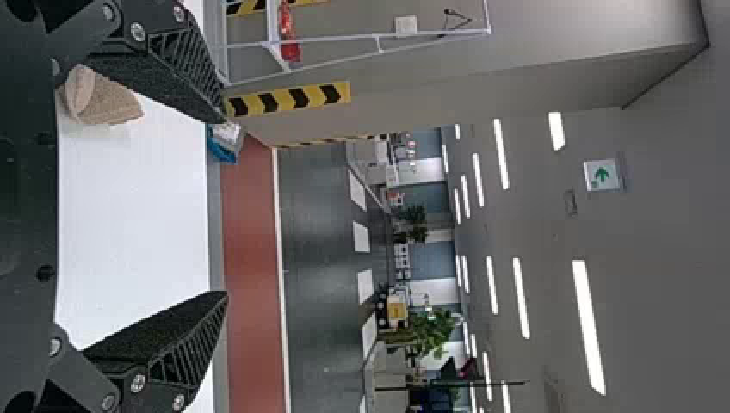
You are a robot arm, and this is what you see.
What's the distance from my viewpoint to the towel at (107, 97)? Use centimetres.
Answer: 35.4 cm.
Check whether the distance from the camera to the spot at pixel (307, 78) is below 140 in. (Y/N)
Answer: Y.
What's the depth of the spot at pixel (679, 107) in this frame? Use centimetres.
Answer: 214.9 cm.
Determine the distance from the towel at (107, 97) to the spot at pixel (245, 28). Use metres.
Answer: 2.210 m.
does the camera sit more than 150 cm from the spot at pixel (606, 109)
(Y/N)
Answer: Y.
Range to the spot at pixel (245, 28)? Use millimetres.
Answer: 2268 mm.
